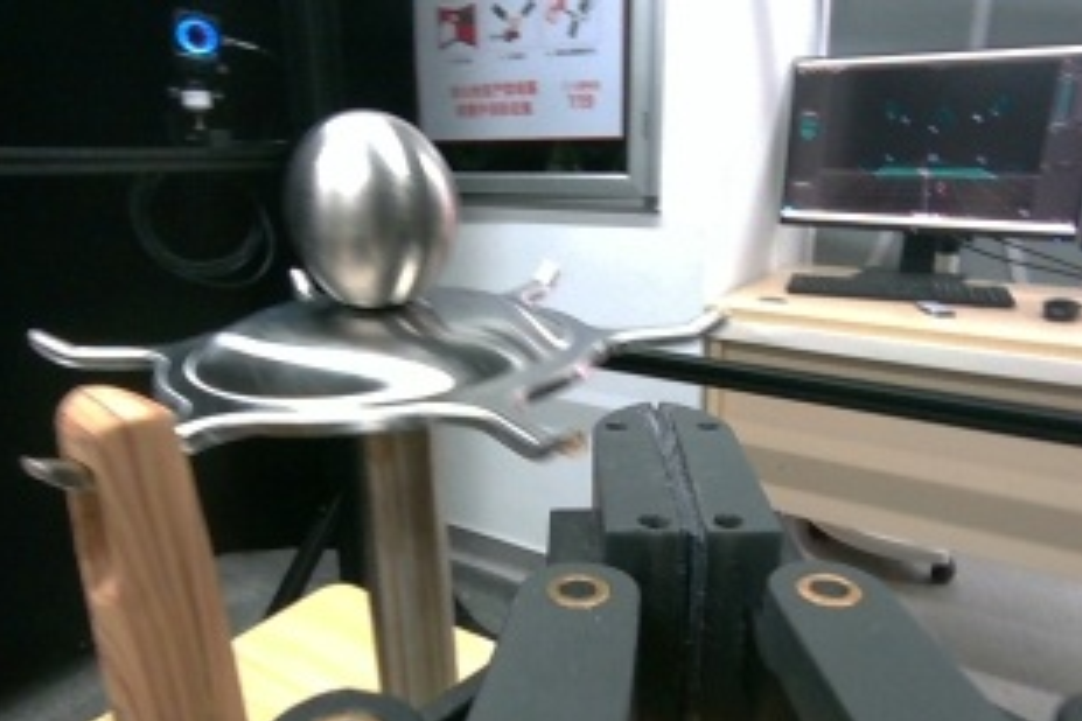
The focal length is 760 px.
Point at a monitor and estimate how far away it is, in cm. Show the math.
Location: (940, 138)
Endpoints: (944, 55), (954, 240)
Size in the image = √((954 - 944)² + (240 - 55)²) = 185 px
Real size ≈ 36.3 cm
Distance from the camera = focal length · real size / size in the image = 760 · 36.3 / 185 = 149.1 cm
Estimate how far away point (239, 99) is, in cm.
141.5
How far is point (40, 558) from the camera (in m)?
1.383
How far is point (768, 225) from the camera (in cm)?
174.1
